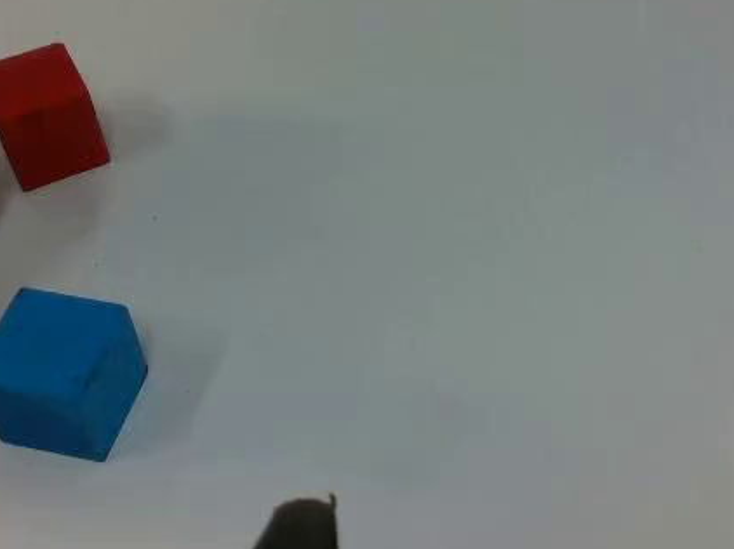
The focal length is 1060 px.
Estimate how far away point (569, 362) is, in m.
0.476
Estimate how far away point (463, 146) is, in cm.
57.0
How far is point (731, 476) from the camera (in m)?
0.435
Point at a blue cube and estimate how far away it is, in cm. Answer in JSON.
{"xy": [58, 374], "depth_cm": 42.4}
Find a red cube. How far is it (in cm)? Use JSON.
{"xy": [33, 89], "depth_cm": 53.8}
